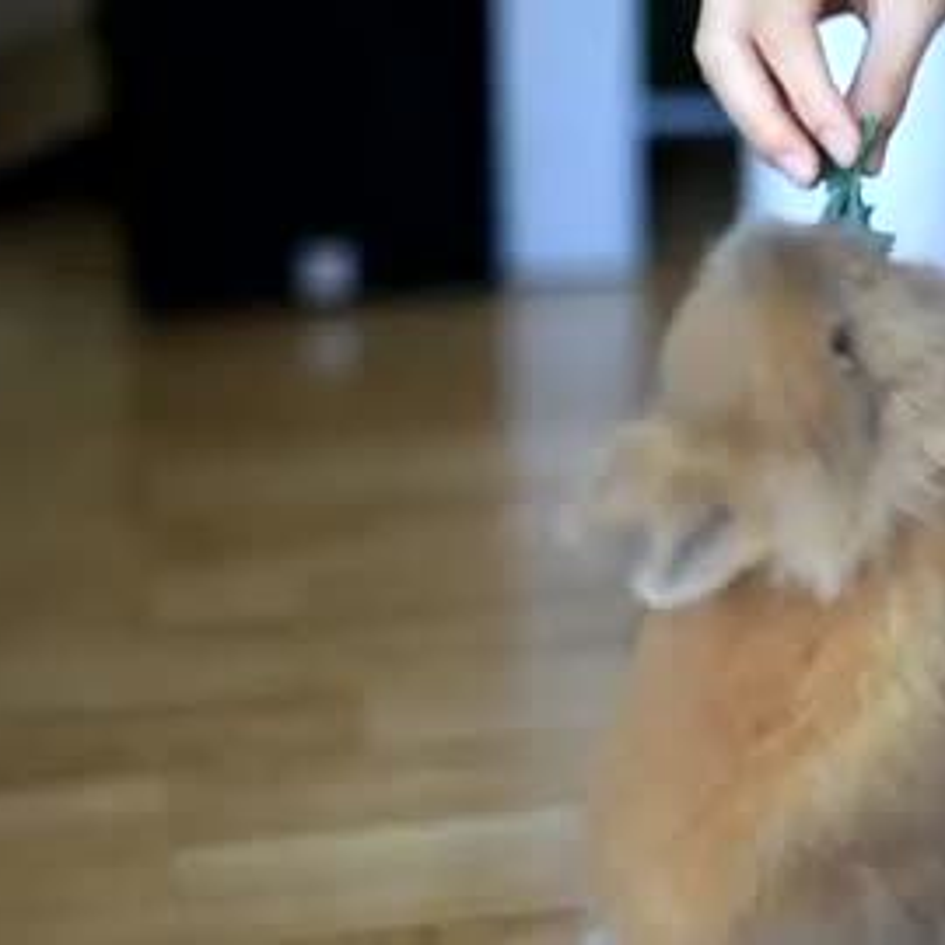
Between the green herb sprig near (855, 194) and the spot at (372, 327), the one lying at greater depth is the spot at (372, 327).
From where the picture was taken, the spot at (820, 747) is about 1.51 metres away.
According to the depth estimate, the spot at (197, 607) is 1.97 metres from the camera.
